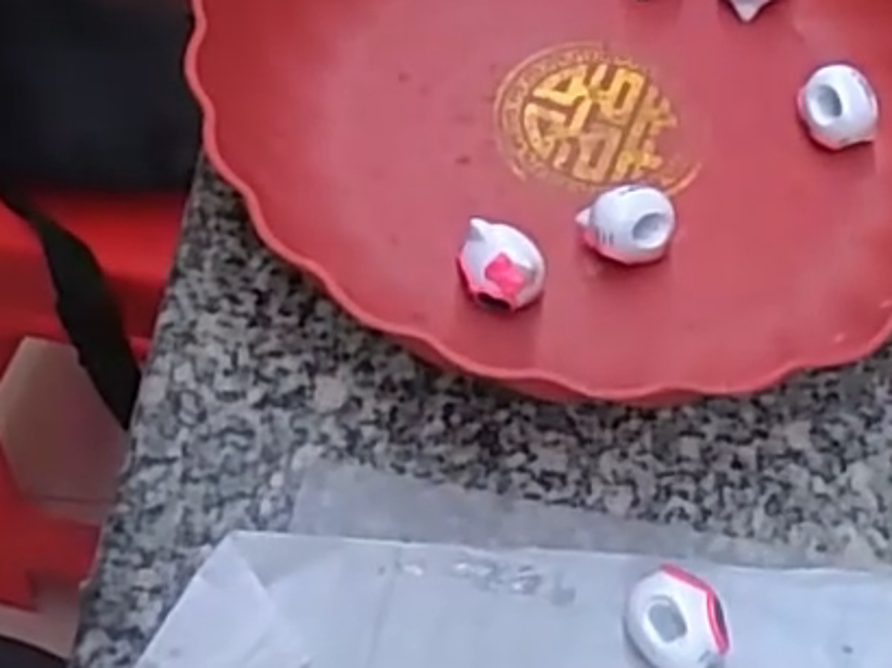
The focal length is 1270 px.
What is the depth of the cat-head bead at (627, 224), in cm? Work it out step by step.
Opposite edges: (576, 222), (676, 222)
Real span ≈ 3.0 cm
Apparent span = 676 - 576 = 100 px
Depth = focal length * real span / apparent span = 1270 * 3.0 / 100 = 38.1 cm
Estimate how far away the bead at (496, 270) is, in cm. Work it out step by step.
Opposite edges: (459, 251), (545, 280)
Real span ≈ 2.7 cm
Apparent span = sqrt((545 - 459)^2 + (280 - 251)^2) = 91 px
Depth = focal length * real span / apparent span = 1270 * 2.7 / 91 = 37.7 cm
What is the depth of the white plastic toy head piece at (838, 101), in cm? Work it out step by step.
Opposite edges: (836, 63), (836, 151)
Real span ≈ 2.8 cm
Apparent span = 151 - 63 = 88 px
Depth = focal length * real span / apparent span = 1270 * 2.8 / 88 = 40.4 cm
